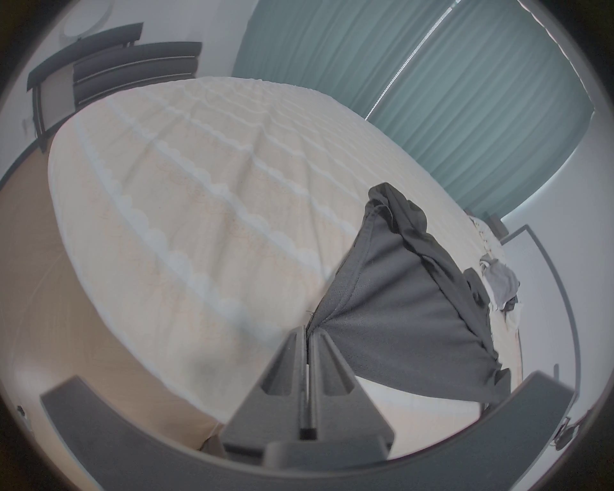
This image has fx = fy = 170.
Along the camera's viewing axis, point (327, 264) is 0.16 m out.
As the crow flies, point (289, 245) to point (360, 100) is 1.67 m.
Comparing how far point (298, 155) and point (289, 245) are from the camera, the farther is point (298, 155).
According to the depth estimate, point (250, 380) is 0.09 m from the camera.
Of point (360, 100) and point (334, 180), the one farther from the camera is point (360, 100).
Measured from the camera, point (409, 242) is 0.23 m away.
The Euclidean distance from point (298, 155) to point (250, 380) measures 0.28 m.
